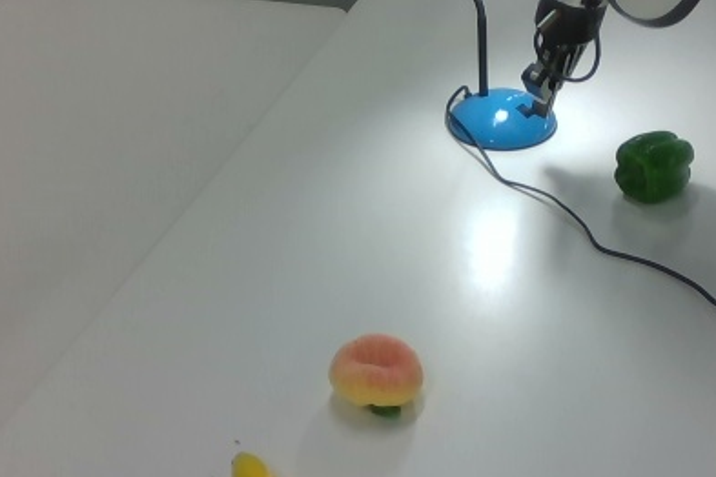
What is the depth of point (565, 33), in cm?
121.9
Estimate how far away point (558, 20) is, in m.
1.21
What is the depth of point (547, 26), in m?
1.22
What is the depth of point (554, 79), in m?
1.29
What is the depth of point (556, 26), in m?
1.22
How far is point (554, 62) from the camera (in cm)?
125.5
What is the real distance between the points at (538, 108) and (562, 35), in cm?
13.0
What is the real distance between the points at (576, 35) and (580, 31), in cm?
0.6
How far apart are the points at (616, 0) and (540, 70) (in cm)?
19.5
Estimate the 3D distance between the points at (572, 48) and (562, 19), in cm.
7.5
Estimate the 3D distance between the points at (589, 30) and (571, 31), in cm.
2.2
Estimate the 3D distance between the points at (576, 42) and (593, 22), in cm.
2.8
